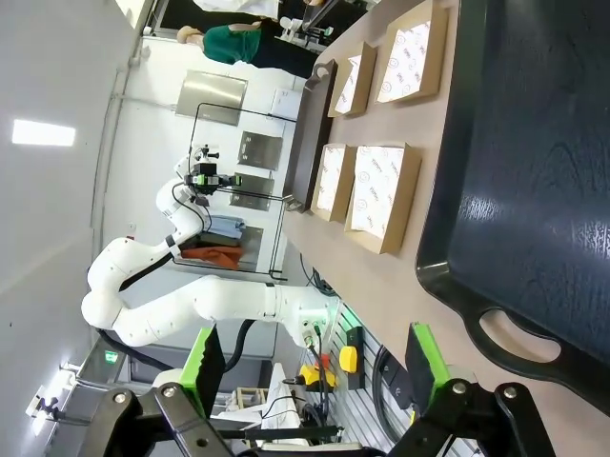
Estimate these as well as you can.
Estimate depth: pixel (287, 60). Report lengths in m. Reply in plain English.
The estimated depth of pixel (287, 60) from the camera is 2.59 m.
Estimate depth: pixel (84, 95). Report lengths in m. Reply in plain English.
The estimated depth of pixel (84, 95) from the camera is 2.56 m.
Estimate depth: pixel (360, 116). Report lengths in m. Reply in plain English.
The estimated depth of pixel (360, 116) from the camera is 0.61 m.
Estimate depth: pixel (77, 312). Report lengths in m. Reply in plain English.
The estimated depth of pixel (77, 312) from the camera is 3.08 m.
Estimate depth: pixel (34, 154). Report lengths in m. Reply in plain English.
The estimated depth of pixel (34, 154) from the camera is 1.95 m.
